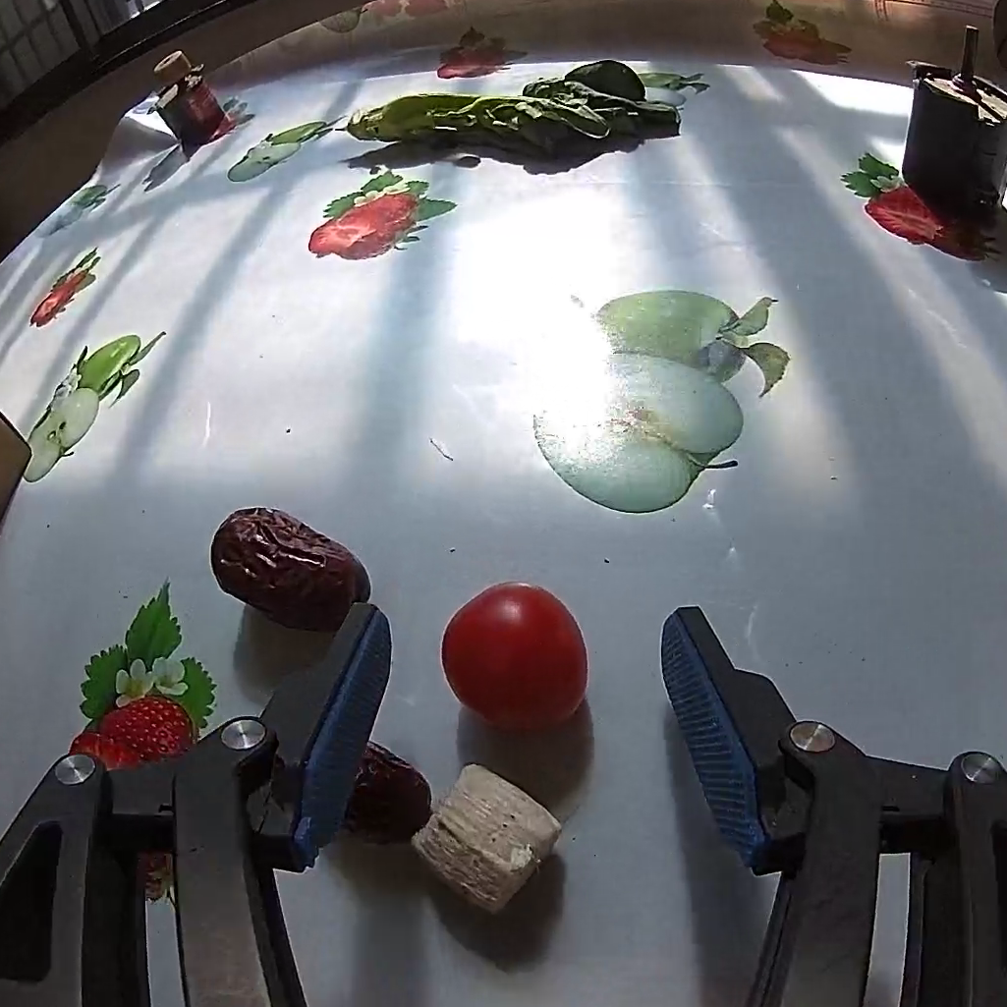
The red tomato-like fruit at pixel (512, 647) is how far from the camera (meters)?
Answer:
0.114 m
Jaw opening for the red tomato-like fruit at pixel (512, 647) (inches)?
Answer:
1.2 in
